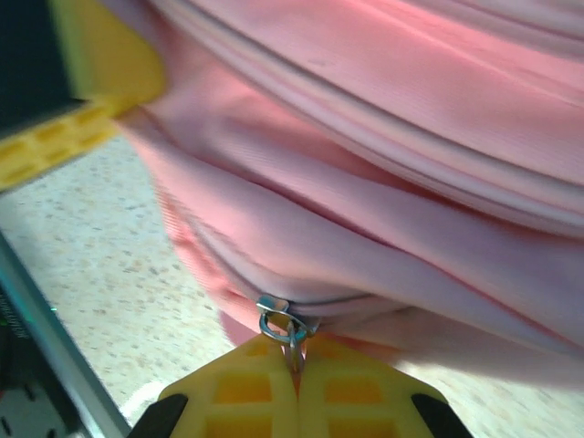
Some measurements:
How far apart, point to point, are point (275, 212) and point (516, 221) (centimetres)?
about 6.1 cm
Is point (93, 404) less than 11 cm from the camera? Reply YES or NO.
NO
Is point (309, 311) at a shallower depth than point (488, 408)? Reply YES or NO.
YES
